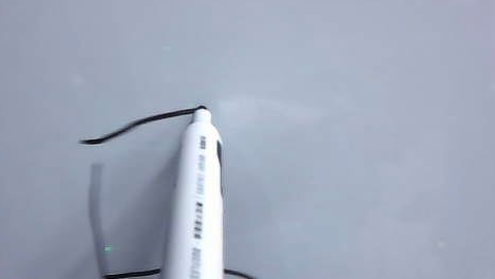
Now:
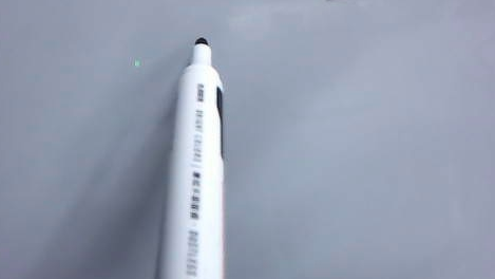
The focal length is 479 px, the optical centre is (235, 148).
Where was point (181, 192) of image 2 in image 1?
moved
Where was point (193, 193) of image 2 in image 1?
moved
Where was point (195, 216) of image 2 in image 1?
moved
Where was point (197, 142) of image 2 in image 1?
moved
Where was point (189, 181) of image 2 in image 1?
moved
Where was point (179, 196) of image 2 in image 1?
moved
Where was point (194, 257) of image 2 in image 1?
moved
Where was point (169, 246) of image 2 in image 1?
moved
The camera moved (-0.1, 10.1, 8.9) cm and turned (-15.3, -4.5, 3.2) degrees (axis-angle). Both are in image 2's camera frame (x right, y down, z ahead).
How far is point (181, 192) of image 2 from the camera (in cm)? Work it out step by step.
Match in image 1: it moved, so can't triangulate
Depth ≈ 10.7 cm
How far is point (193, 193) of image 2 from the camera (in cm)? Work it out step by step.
Match in image 1: it moved, so can't triangulate
Depth ≈ 10.7 cm
